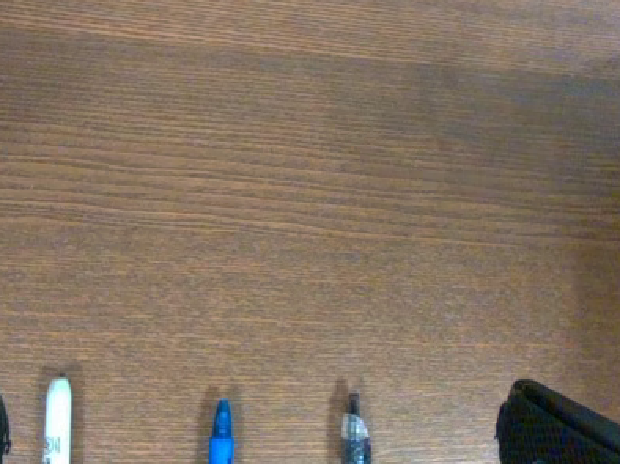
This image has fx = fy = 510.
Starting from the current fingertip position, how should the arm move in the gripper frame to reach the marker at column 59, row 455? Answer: 0.090 metres left, 0.118 metres down, 0.088 metres forward.
